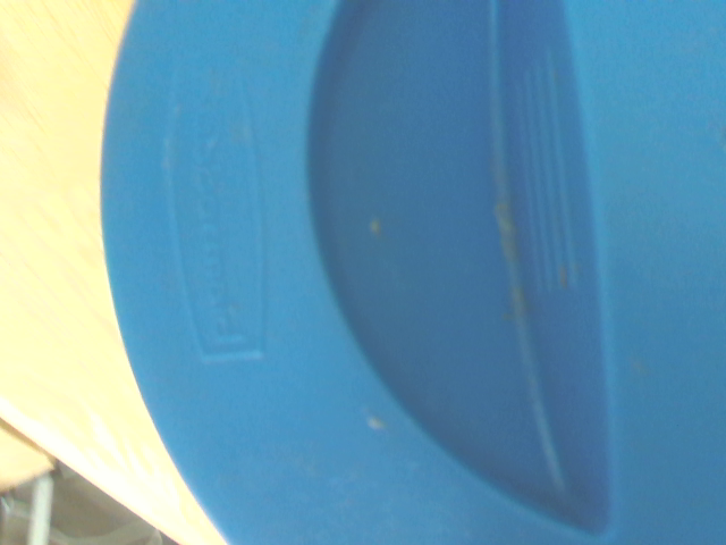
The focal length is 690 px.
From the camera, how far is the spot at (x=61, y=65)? approximately 30 cm
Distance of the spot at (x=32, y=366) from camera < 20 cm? no
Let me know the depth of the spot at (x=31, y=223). approximately 35 cm
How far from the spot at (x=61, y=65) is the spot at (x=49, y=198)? approximately 7 cm
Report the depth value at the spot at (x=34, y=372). approximately 43 cm
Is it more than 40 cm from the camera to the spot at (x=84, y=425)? yes
